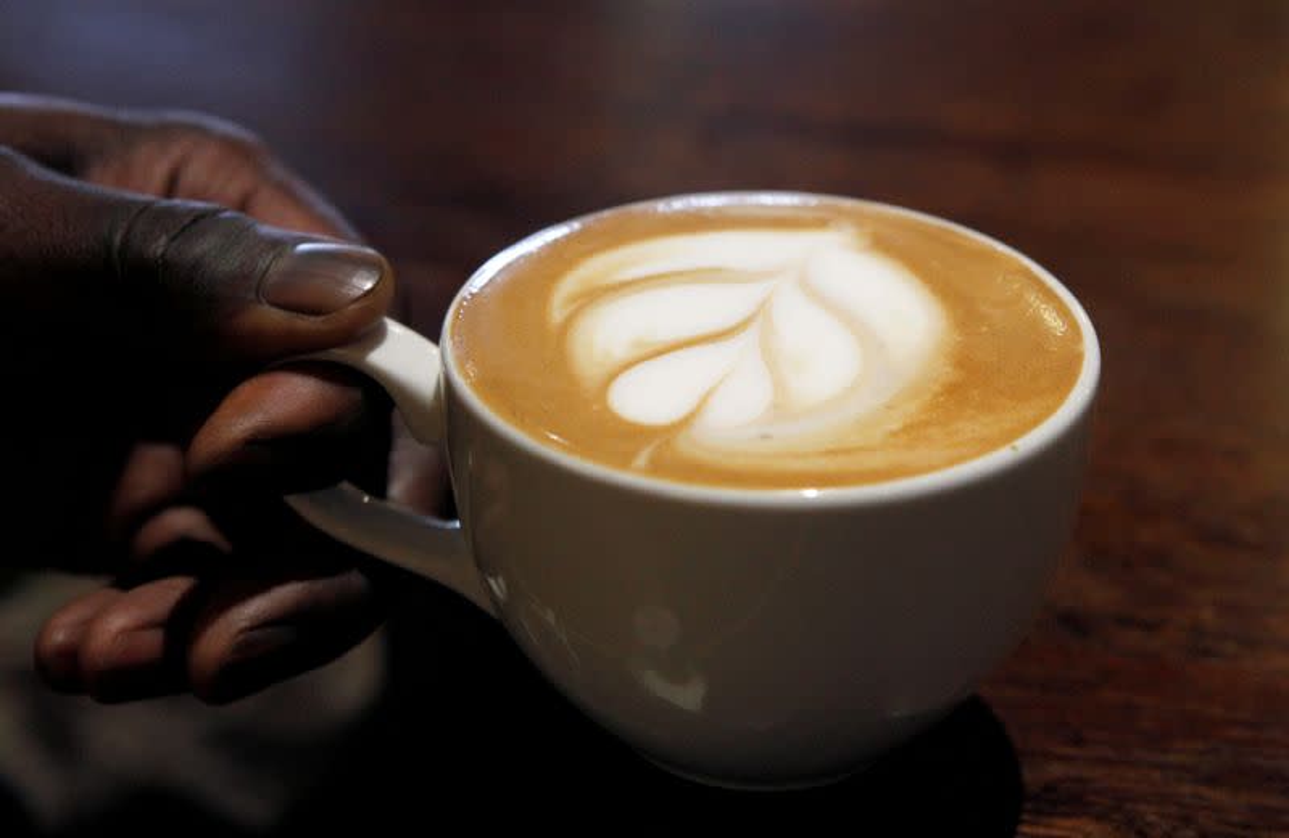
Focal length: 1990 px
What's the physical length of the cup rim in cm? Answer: 9.0 cm
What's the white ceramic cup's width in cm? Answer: 10.6 cm
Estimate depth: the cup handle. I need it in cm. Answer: 33.6 cm
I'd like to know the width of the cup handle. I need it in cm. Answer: 2.7 cm
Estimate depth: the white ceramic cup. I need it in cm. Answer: 27.3 cm
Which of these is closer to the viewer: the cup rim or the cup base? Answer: The cup rim
